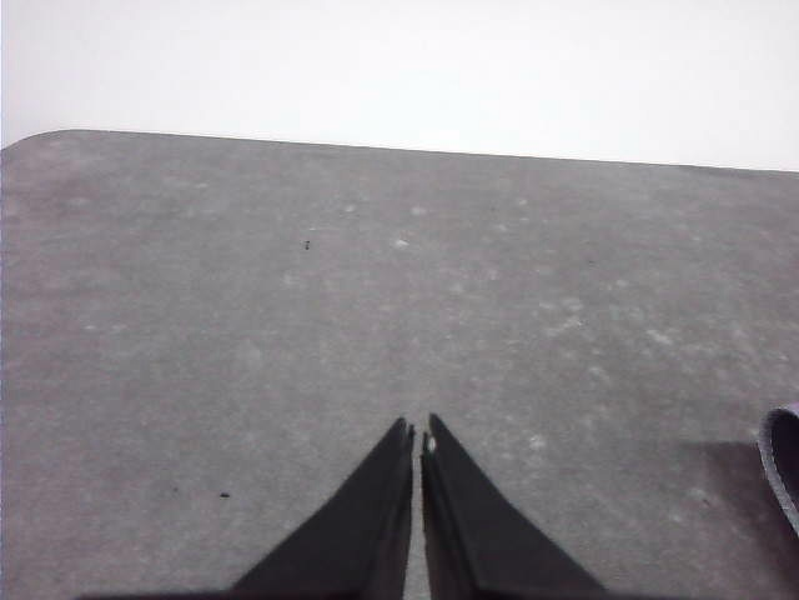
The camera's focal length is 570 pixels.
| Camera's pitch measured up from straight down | 58 degrees |
